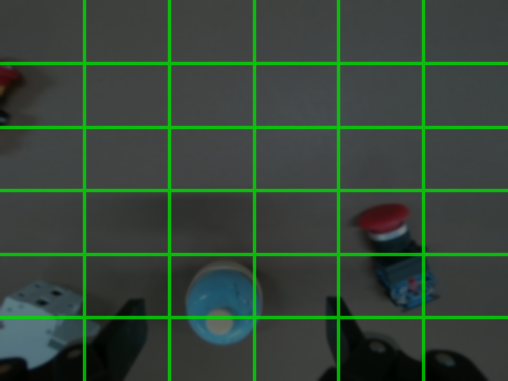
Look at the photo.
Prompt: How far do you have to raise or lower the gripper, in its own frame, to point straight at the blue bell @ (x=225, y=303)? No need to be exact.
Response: 3 centimetres down

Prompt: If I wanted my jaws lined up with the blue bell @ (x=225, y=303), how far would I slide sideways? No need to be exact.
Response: 1 centimetre left

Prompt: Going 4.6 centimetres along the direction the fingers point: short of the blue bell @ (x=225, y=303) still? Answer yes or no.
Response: Yes

